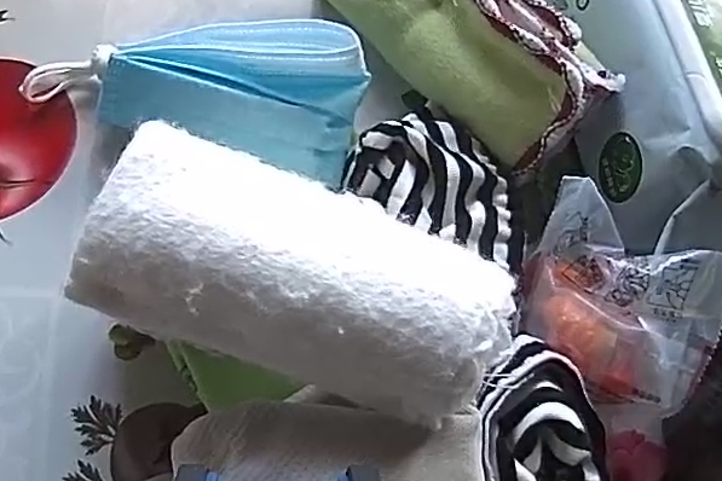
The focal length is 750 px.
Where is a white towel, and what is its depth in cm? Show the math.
Pixel: (203, 245)
Opposite edges: (93, 204), (496, 357)
Span in the image = √((496 − 93)² + (357 − 204)²) = 431 px
Real span ≈ 10.0 cm
Distance = focal length × real span ÷ span in the image = 750 × 10.0 ÷ 431 = 17.4 cm
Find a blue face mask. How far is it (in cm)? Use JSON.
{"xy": [264, 87], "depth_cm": 22.8}
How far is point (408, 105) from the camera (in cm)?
26.4
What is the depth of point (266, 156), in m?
0.23
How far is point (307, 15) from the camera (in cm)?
27.3
